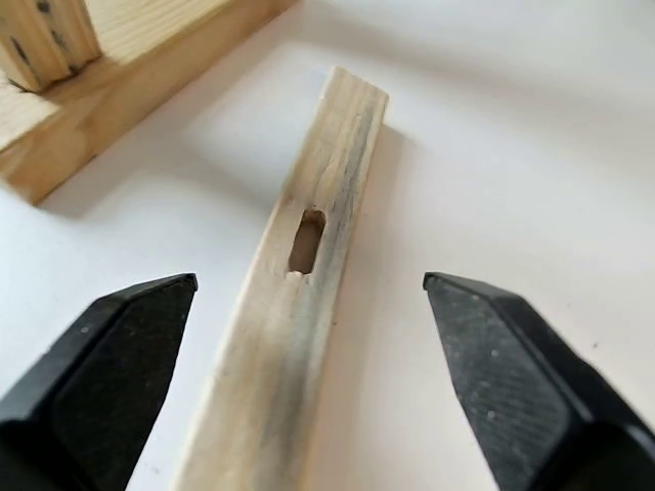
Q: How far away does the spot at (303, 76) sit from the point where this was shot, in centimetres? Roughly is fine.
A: 20
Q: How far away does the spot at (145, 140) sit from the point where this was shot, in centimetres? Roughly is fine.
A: 16
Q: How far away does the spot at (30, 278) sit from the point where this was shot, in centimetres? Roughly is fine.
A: 12
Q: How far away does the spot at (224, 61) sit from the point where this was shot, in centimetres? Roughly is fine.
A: 20
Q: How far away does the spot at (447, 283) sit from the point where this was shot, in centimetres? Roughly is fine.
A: 9
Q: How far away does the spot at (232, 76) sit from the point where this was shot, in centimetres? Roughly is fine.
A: 19
